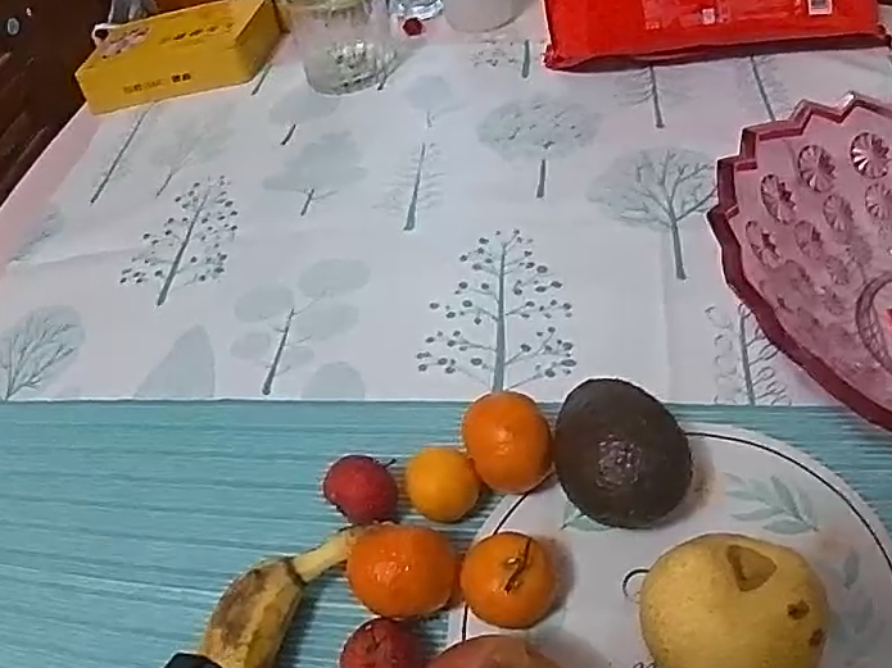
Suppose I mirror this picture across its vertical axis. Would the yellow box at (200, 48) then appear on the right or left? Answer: right
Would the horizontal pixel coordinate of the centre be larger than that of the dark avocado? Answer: no
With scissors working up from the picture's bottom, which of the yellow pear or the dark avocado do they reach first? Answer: the yellow pear
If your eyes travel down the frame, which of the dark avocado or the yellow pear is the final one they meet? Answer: the yellow pear
